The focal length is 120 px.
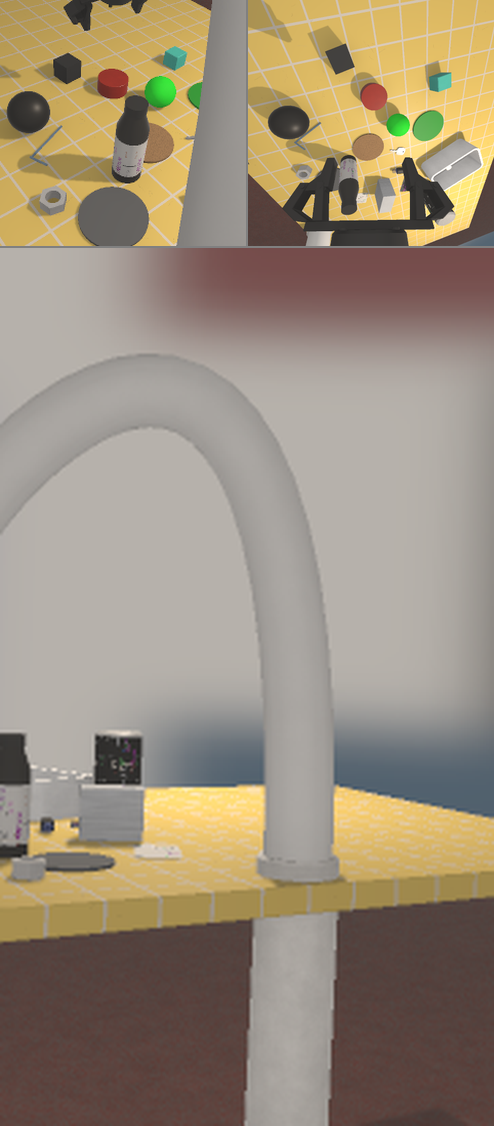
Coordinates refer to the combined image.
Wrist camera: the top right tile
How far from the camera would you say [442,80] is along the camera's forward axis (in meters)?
0.258

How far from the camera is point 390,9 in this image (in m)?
0.220

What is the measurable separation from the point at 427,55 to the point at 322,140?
32.1 cm

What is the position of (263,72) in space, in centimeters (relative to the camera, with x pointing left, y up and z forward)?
(20.0, 9.4, 22.3)

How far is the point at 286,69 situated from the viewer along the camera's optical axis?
22.8 centimetres

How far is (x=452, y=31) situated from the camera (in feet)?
0.830

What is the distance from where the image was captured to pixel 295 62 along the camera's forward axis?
0.741ft

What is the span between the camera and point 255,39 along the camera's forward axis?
203mm

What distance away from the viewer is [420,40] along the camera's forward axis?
249mm

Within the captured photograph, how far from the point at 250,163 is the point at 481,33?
62.7 centimetres

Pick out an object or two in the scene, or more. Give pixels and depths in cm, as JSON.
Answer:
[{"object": "block", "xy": [340, 59], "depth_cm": 20.4}, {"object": "ball", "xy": [398, 125], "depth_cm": 26.0}, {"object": "cylinder", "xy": [373, 96], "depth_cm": 24.9}, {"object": "coaster", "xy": [368, 147], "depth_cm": 32.7}, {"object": "bottle", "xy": [348, 185], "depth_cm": 24.3}, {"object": "hex key", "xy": [305, 135], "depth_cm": 28.1}]

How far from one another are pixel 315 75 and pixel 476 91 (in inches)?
16.51

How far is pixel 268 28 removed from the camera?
201mm

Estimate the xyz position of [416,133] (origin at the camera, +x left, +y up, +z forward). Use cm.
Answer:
(-13.5, -3.3, 34.0)

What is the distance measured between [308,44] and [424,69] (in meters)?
0.249
